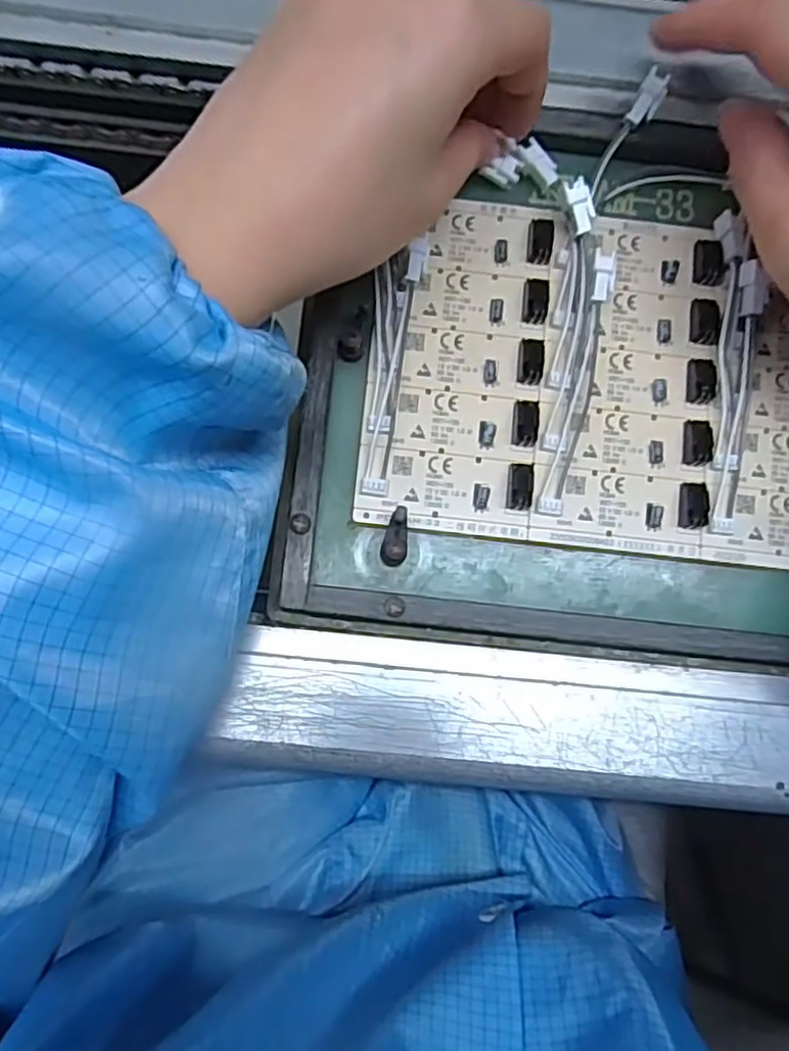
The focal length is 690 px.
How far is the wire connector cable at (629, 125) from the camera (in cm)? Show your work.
Endpoints: (666, 67), (592, 201)
Real size ≈ 5.8 cm
Size in the image = √((666 − 592)² + (201 − 67)²) = 153 px
Distance = focal length × real size ÷ size in the image = 690 × 5.8 ÷ 153 = 26.2 cm
